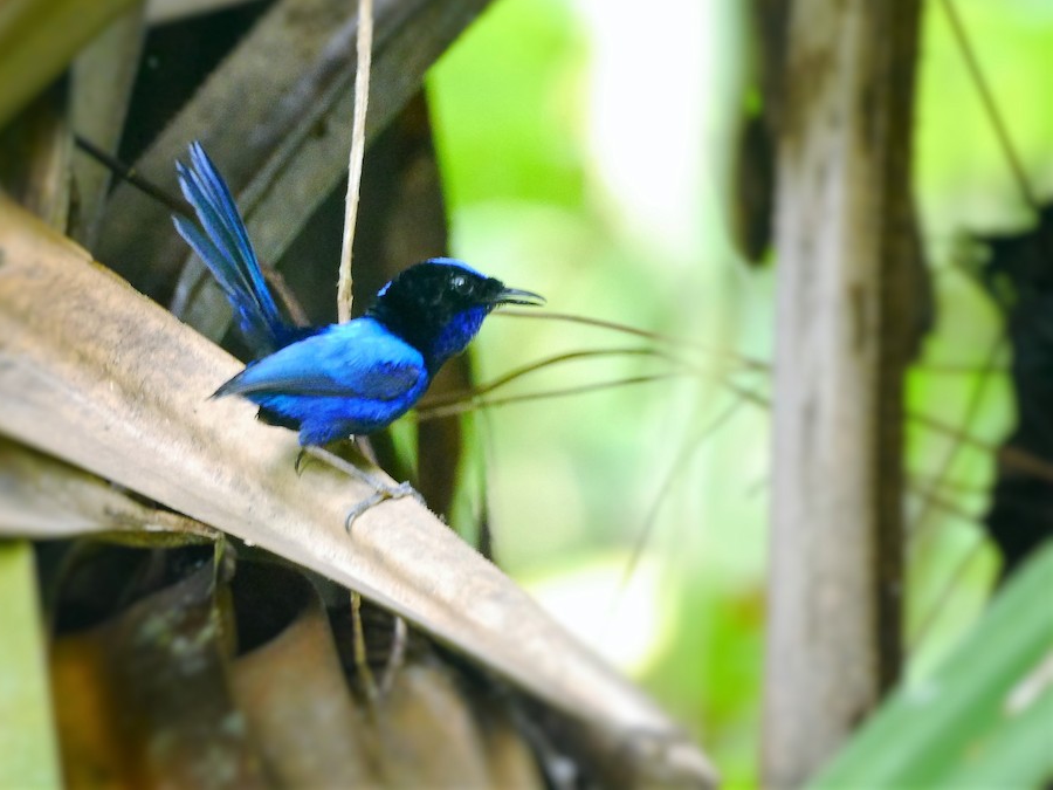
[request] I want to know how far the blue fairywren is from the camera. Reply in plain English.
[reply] Approximately 54.4 cm.
